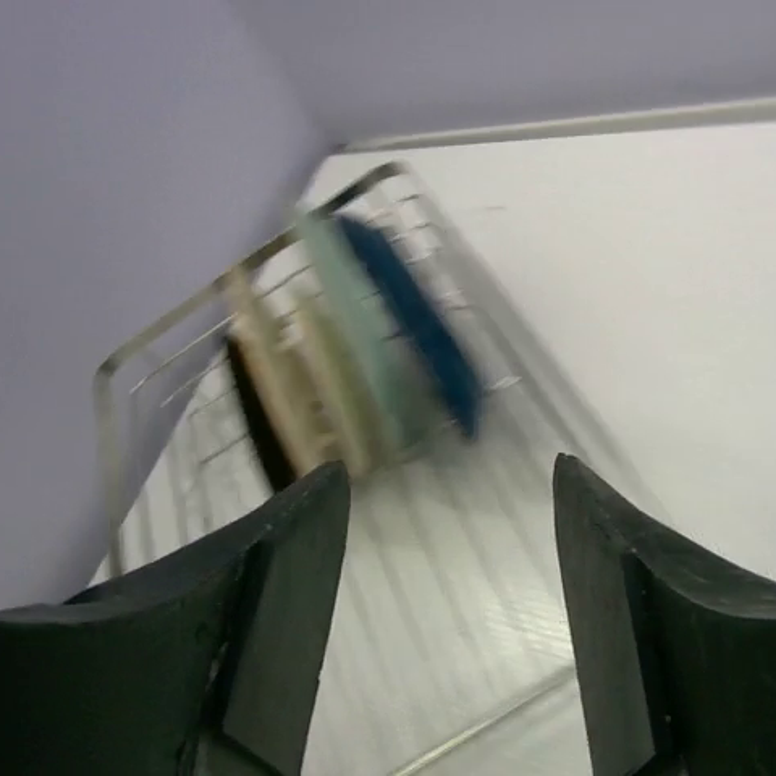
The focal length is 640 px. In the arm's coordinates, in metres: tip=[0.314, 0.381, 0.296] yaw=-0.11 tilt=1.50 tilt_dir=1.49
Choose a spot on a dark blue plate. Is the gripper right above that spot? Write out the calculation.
Dark blue plate: at (458, 383)
Going straight down, the gripper lands at: (657, 682)
Error right in the picture ≈ -0.076 m
Error up in the picture ≈ 0.160 m
Picture right, in the arm's axes = (cos(yaw), sin(yaw)) = (cos(-0.11), sin(-0.11)) = (0.994, -0.110)
Picture up, in the arm's axes = (-sin(yaw), cos(yaw)) = (0.110, 0.994)
Move = error right × picture right + error up × picture up = -0.076 × (0.994, -0.110) + 0.160 × (0.110, 0.994) = (-0.058, 0.167) m
Target = tip + move = (0.314, 0.381) + (-0.058, 0.167) = (0.256, 0.548) m
Length of the move = √((-0.058)² + 0.167²) = 0.177 m
Lined up (within 0.02 m)? 0.177 ≥ 0.02, so no
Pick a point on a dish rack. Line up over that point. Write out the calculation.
Dish rack: at (450, 663)
Going straight down, the gripper lands at: (657, 682)
Error right in the picture ≈ -0.122 m
Error up in the picture ≈ 0.021 m
Picture right, in the arm's axes = (cos(yaw), sin(yaw)) = (cos(-0.11), sin(-0.11)) = (0.994, -0.110)
Picture up, in the arm's axes = (-sin(yaw), cos(yaw)) = (0.110, 0.994)
Move = error right × picture right + error up × picture up = -0.122 × (0.994, -0.110) + 0.021 × (0.110, 0.994) = (-0.119, 0.034) m
Target = tip + move = (0.314, 0.381) + (-0.119, 0.034) = (0.195, 0.415) m
Length of the move = √((-0.119)² + 0.034²) = 0.124 m
Lined up already (within 0.02 m)? 0.124 ≥ 0.02, so no
